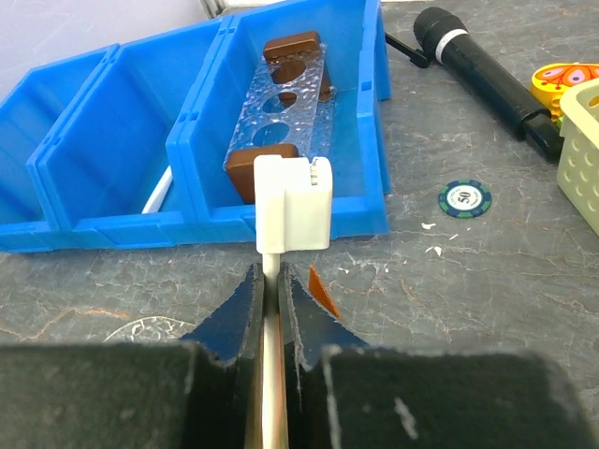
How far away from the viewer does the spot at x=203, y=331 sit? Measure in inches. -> 3.3 inches
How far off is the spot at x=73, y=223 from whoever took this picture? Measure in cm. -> 37.5 centimetres
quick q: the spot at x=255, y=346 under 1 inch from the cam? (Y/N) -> N
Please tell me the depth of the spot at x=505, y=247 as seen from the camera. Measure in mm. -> 306 millimetres
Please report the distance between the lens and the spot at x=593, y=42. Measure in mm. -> 412 millimetres
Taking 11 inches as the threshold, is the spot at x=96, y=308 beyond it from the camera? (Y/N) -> Y
